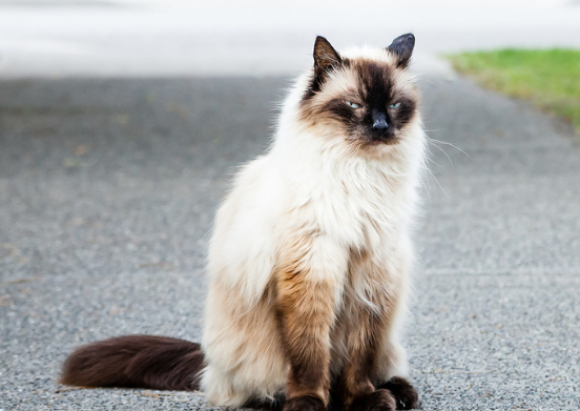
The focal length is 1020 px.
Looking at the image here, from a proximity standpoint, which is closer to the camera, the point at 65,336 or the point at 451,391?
the point at 451,391

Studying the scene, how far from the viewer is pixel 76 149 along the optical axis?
7.91 m

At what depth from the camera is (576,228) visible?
5.71m

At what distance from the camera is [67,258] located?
17.5ft

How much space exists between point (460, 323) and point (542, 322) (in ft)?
1.12

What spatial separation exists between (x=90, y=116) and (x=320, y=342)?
6367mm

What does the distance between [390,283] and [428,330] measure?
1010mm

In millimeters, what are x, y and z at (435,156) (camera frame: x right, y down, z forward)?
(1138, -386, 7928)

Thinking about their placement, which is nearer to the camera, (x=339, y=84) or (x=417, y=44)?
(x=339, y=84)

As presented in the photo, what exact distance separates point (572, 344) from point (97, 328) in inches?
76.1

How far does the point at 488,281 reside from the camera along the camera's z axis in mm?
4853

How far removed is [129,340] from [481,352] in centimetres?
134

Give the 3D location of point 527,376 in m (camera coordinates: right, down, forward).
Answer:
(0.85, 0.61, 3.64)

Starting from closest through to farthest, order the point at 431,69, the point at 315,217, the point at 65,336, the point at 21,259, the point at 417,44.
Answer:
the point at 315,217, the point at 65,336, the point at 21,259, the point at 431,69, the point at 417,44

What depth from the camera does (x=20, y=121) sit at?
29.3ft

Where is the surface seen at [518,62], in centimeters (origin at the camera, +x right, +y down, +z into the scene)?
(256, -160, 1131)

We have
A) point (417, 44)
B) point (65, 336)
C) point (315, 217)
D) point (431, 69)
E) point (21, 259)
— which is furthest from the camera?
point (417, 44)

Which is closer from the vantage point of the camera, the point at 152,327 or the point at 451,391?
the point at 451,391

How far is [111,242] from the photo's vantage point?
561 centimetres

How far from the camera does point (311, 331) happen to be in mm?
3132

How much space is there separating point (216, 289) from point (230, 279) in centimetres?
10

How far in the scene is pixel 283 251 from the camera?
123 inches

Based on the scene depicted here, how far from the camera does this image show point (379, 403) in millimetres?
3286
